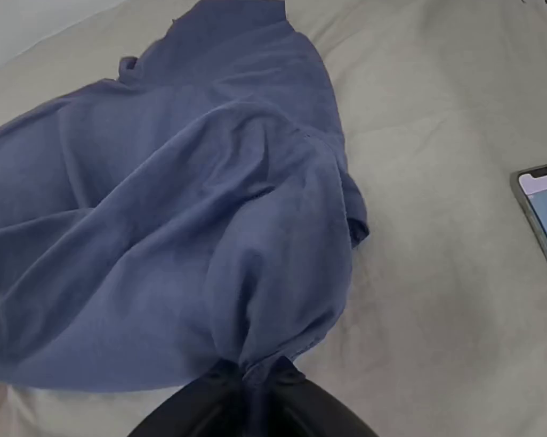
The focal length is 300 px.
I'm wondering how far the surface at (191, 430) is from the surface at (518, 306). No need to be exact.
roughly 178 millimeters
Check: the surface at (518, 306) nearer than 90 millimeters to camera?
No
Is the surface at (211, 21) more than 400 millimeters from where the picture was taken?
No
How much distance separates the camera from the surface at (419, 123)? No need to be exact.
208 millimeters from the camera.
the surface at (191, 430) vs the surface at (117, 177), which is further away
The surface at (117, 177).
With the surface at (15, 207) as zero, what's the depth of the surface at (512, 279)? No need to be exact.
-83 millimeters.
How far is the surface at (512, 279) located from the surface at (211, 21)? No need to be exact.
Best guess: 362 millimeters.
